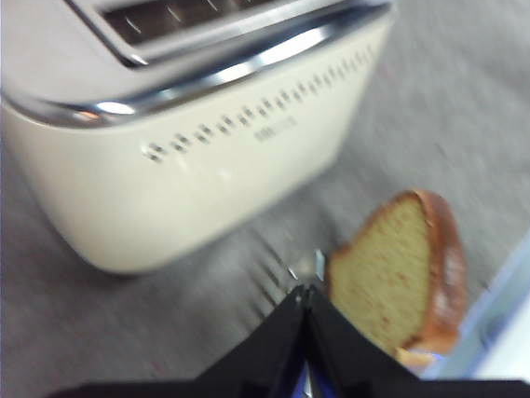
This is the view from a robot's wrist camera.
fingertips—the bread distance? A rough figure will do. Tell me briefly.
About 13 centimetres from the bread.

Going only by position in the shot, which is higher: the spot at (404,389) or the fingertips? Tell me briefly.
The fingertips are higher in the shot.

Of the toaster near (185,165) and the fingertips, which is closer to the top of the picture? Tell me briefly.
The toaster near (185,165) is nearer the top of the picture than the fingertips.

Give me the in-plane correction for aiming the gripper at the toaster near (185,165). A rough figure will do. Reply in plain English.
Needs 7 centimetres to the left and 1 centimetre up to point at the toaster.

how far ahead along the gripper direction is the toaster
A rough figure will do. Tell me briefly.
I'd say 11 centimetres.

